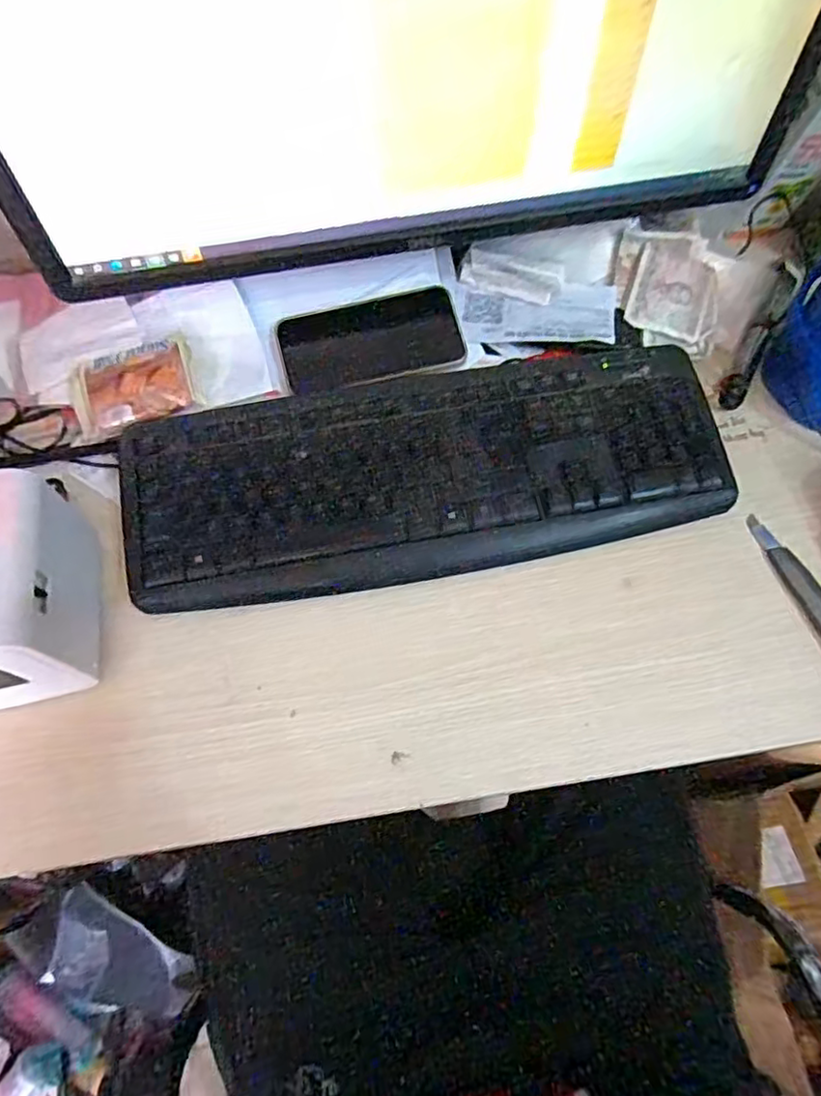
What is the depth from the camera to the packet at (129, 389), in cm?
48.8
